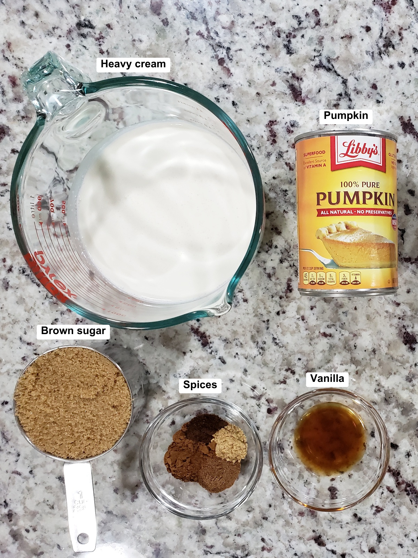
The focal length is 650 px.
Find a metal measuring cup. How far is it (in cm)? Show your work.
Position in the image: (83, 467)
Edges: (73, 549), (118, 346)
Size in the image = √((118 − 73)² + (549 − 346)²) = 208 px
True size ≈ 15.3 cm
Distance = focal length × true size / size in the image = 650 × 15.3 / 208 = 47.8 cm
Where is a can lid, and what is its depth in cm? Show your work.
Position in the image: (347, 133)
Edges: (295, 136), (397, 135)
Size in the image = √((397 − 295)² + (136 − 135)²) = 102 px
True size ≈ 6.6 cm
Distance = focal length × true size / size in the image = 650 × 6.6 / 102 = 42.1 cm
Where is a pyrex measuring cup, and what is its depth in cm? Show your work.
Position in the image: (57, 171)
Edges: (75, 68), (129, 327)
Size in the image = √((129 − 75)² + (327 − 68)²) = 265 px
True size ≈ 17.4 cm
Distance = focal length × true size / size in the image = 650 × 17.4 / 265 = 42.7 cm
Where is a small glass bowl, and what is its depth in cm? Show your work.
Position in the image: (193, 491)
Edges: (166, 409), (228, 513)
Size in the image = √((228 − 166)² + (513 − 409)²) = 121 px
True size ≈ 9.3 cm
Distance = focal length × true size / size in the image = 650 × 9.3 / 121 = 50.0 cm
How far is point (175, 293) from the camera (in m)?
0.447
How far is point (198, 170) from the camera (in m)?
0.428
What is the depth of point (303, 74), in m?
0.484
